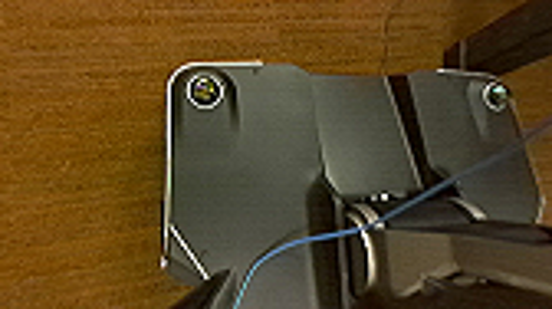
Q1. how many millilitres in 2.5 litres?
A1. 2500 mL

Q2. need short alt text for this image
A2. Dark grey device and blue cable on wood-grain surface

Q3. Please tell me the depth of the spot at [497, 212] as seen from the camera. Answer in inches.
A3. Somewhere near 21.4 inches.

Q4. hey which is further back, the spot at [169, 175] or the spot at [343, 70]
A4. The spot at [343, 70], I'd say.

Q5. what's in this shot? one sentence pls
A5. A dark grey piece of equipment with a round fitting near each top corner sits on a brown wood-grain surface, with a thin blue cable running across it.

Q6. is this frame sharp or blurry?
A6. Blurry and low-res

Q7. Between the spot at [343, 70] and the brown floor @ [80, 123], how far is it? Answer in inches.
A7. ~26.1 inches

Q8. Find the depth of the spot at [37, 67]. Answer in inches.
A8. Estimated at 26.2 inches.

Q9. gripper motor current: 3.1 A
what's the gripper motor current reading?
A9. The gripper motor current is 3.1 A.

